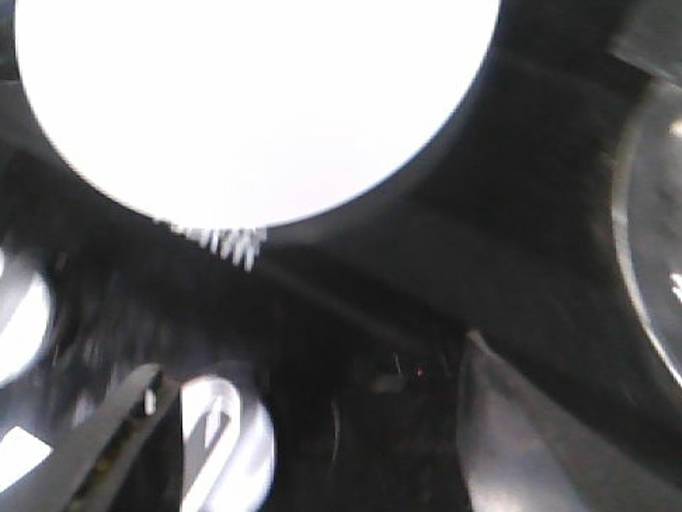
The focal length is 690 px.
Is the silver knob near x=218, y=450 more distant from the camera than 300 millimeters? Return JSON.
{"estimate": false}

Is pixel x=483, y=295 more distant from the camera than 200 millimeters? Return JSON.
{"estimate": true}

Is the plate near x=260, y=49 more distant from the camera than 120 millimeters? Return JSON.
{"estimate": true}

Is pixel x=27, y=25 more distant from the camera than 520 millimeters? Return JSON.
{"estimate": false}

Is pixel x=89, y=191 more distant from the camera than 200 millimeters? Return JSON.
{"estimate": true}

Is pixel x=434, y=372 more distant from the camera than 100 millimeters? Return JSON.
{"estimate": true}

